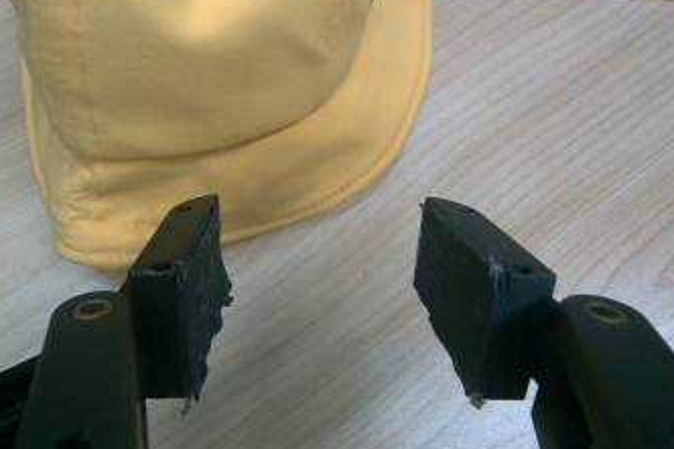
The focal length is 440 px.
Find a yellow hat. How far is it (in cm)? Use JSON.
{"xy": [222, 84], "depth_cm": 11.8}
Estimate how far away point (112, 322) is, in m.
0.068
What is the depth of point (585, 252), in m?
0.163
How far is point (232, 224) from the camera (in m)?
0.162
